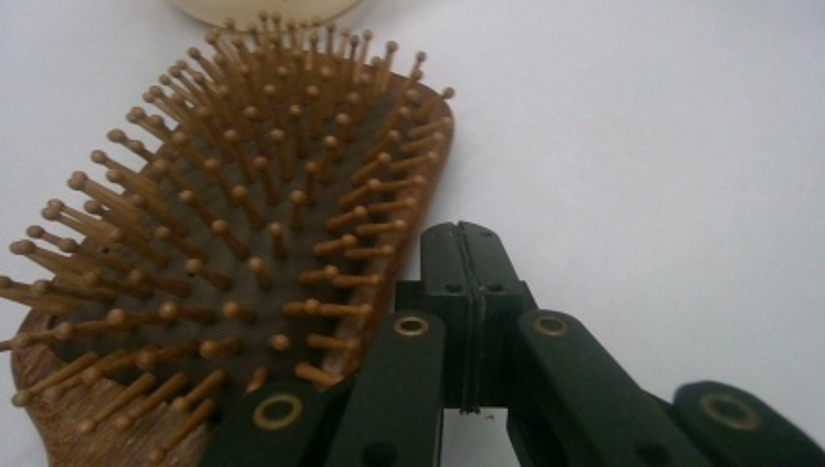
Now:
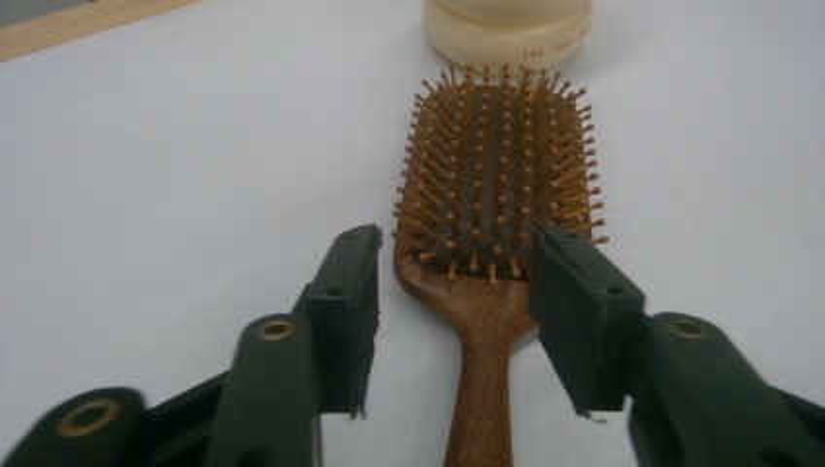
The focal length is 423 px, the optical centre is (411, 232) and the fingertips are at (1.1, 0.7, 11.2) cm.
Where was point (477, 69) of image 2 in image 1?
[240, 25]
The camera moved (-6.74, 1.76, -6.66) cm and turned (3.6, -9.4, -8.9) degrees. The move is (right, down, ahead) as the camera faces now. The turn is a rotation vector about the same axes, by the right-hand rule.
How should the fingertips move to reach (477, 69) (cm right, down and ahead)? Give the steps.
Match in image 1: (240, 25)
Lens distortion: small
Without the rotation = (240, 25) rotated by (-3.6, 9.4, 8.9) degrees = (349, 48)
Disparity in x = 349 - 477 = -128 px
Pixels from centre = 349 - 411 = -62 px
Depth = (focal length × move right - pixels from centre × move ahead) / disparity = (423 × (-6.74) - (-62) × (-6.66)) / (-128) = (-2851.02 - 412.92) / (-128) = -3263.94 / (-128) = 25.5 cm
Right of the camera = (x - centre x) × depth / focal length = (477 - 411) × 25.5 / 423 = 4.0 cm
Down from the camera = (y - centre y) × depth / focal length = (69 - 232) × 25.5 / 423 = -9.8 cm
From the fingertips = (right, down, depth) - fingertips = (4.0, -9.8, 25.5) - (1.1, 0.7, 11.2) = (2.9, -10.5, 14.3) cm
Between the fingers? no
